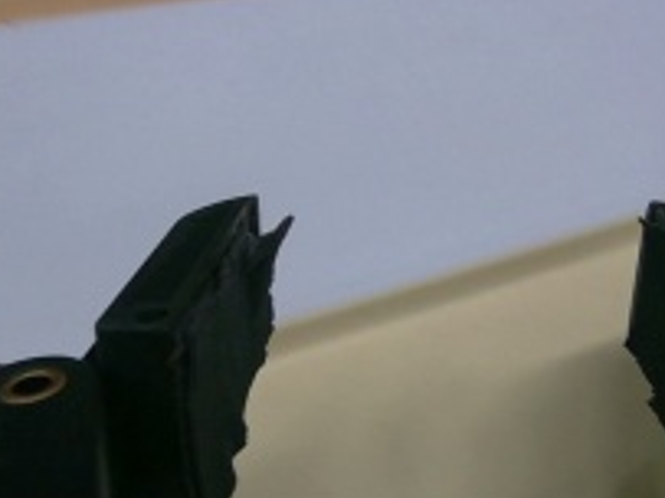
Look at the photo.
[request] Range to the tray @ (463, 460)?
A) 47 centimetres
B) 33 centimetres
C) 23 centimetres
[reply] C
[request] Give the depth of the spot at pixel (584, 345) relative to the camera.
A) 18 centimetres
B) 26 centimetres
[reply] B
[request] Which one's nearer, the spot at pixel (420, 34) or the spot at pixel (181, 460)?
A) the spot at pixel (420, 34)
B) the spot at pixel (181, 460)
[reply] B
